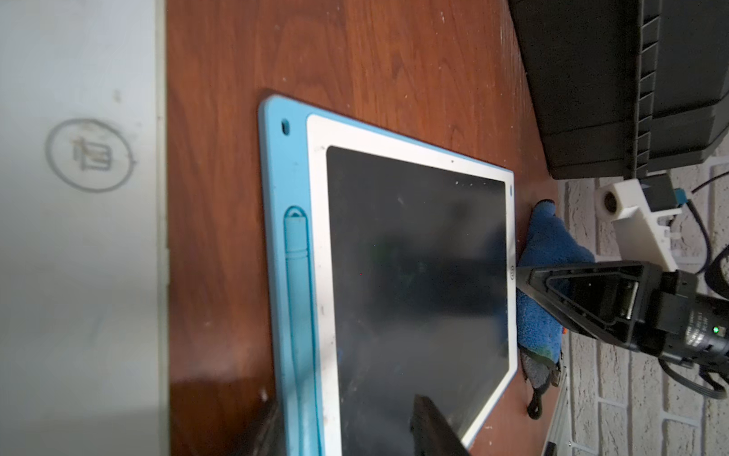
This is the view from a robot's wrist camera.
<question>Give me the range from the camera to the surface at [533, 81].</question>
<answer>~37.5 centimetres.</answer>
<question>Nearer to camera: the surface at [591, 286], or the surface at [353, 61]?</question>
<answer>The surface at [353, 61].</answer>
<question>closest to cam between the surface at [85, 126] and the surface at [687, 176]?</question>
<answer>The surface at [85, 126].</answer>
<question>how far the surface at [353, 61] from the surface at [399, 449]</question>
<answer>~15.9 centimetres.</answer>
<question>Find the real distance, not the image one, between the surface at [687, 176] and the surface at [636, 109].</question>
<answer>~26.4 centimetres.</answer>
<question>Looking from the camera, how much further away is the surface at [636, 109] than the surface at [399, 449]?</question>
<answer>~21.6 centimetres.</answer>
